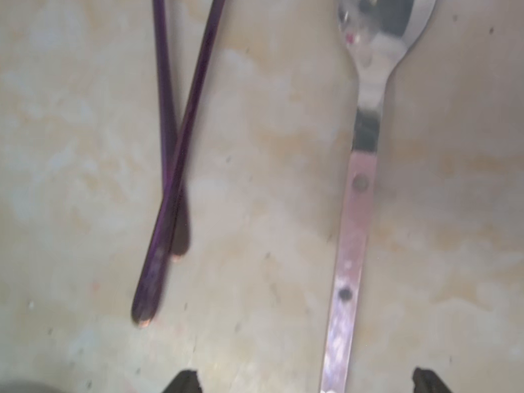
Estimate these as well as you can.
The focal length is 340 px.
Does reaching the pink-handled spoon at pixel x=355, y=188 mean moving the hand left or right?
=> right
Is the pink-handled spoon at pixel x=355, y=188 still farther away than 42 mm along the line the tool tip is pointing? Write 1 for yes and 0 for no.
=> 1
